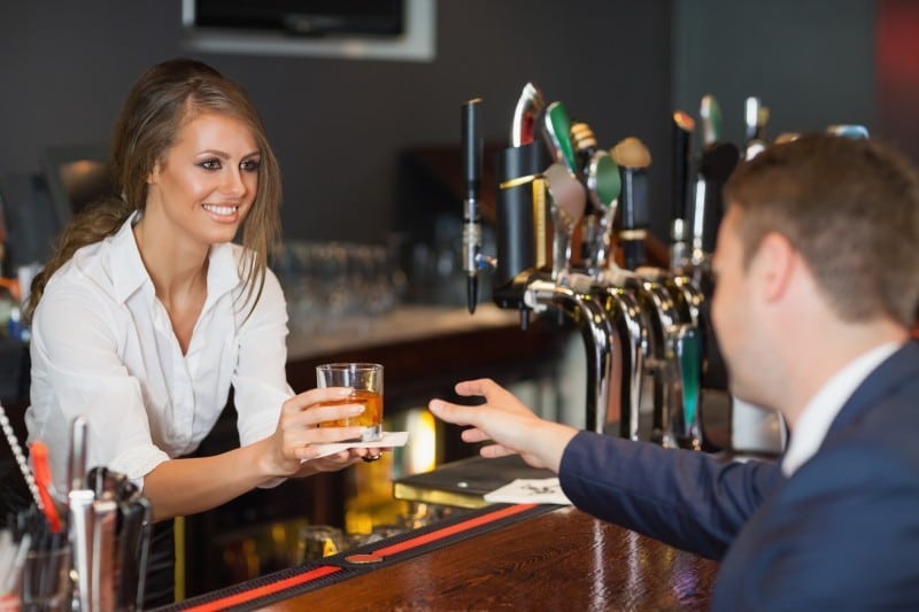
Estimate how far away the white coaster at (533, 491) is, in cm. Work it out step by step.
Endpoints: (484, 498), (570, 500)
True size ≈ 14.7 cm
Size in the image = √((570 − 484)² + (500 − 498)²) = 86 px
Focal length ≈ 1330 px
Depth = focal length × true size ÷ size in the image = 1330 × 14.7 ÷ 86 = 227.3 cm
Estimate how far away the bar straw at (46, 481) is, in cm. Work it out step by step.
Endpoints: (35, 441), (53, 531)
True size ≈ 10.3 cm
Size in the image = √((53 − 35)² + (531 − 441)²) = 92 px
Depth = focal length × true size ÷ size in the image = 1330 × 10.3 ÷ 92 = 148.9 cm
